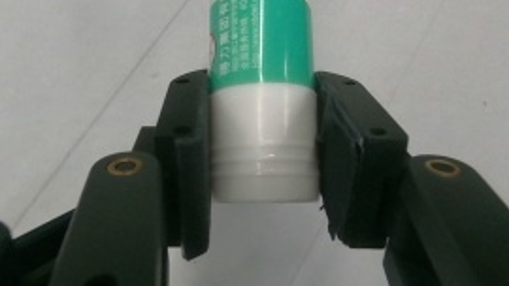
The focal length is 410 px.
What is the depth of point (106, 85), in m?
0.157
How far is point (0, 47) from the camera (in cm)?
15.7
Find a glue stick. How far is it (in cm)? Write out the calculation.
Location: (262, 59)
Edges: (212, 60), (312, 59)
Apparent size = √((312 - 212)² + (60 - 59)²) = 100 px
Physical size ≈ 2.1 cm
Depth = focal length · physical size / apparent size = 410 · 2.1 / 100 = 8.6 cm
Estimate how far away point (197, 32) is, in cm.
16.5
